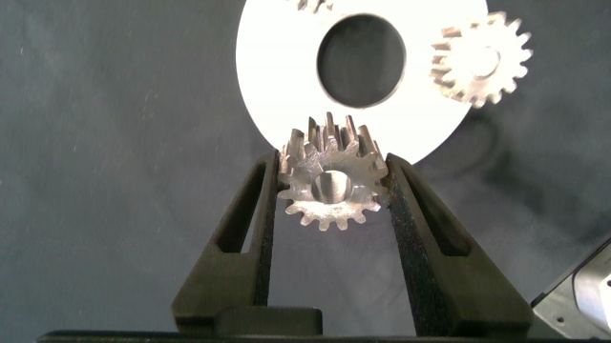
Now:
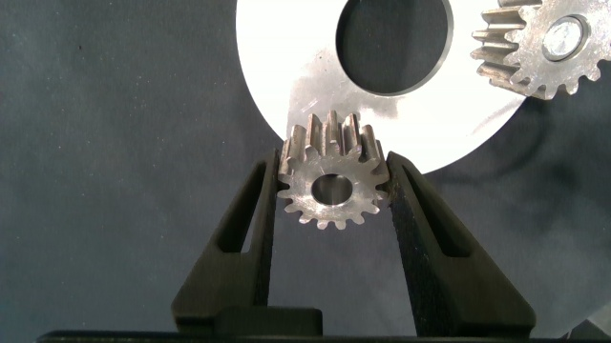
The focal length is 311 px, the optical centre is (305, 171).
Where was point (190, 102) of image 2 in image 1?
[191, 113]
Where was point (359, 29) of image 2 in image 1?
[332, 58]
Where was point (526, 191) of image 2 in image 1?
[474, 194]
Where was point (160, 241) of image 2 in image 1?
[158, 235]
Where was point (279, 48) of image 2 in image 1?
[266, 71]
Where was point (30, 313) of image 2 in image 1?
[32, 304]
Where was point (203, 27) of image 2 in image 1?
[205, 53]
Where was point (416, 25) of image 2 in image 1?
[378, 56]
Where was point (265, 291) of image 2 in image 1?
on the gripper
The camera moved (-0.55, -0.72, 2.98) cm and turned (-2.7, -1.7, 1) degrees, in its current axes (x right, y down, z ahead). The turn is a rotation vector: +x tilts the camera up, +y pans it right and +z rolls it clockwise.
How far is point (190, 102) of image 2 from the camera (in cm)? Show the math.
Match in image 1: (191, 113)
Lens distortion: small
Corrected for the turn = (191, 113) rotated by (2.7, 1.7, -1) degrees = (199, 100)
Shift in x = 199 - 190 = 9 px, too small to triangulate
Estimated depth ~ 15.7 cm
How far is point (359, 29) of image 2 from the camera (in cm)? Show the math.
Match in image 1: (332, 58)
Lens distortion: small
Corrected for the turn = (332, 58) rotated by (2.7, 1.7, -1) degrees = (340, 40)
Shift in x = 340 - 359 = -19 px
Pixels from centre = 340 - 305 = 35 px
Depth = (focal length * move right - pixels from centre * move ahead) / shift = (311 * (-0.55) - 35 * 2.98) / (-19) = (-171.05 - 104.3) / (-19) = -275.35 / (-19) = 14.5 cm
